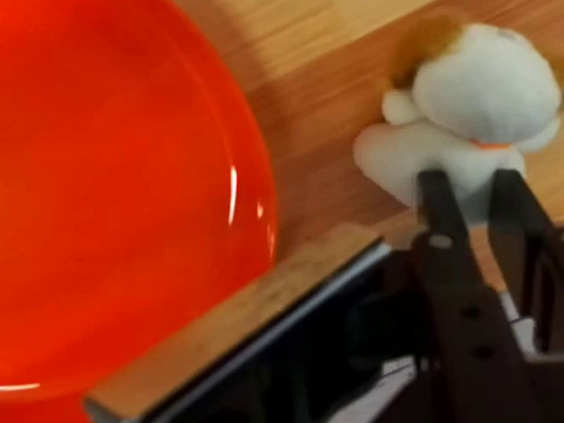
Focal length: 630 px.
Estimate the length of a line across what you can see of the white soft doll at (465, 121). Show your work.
True span: about 4.4 cm
Opposite edges: (392, 88), (531, 151)
Span in the image = sqrt((531 - 392)^2 + (151 - 88)^2) = 153 px
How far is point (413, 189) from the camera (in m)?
0.177
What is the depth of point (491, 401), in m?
0.077
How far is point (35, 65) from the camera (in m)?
0.172
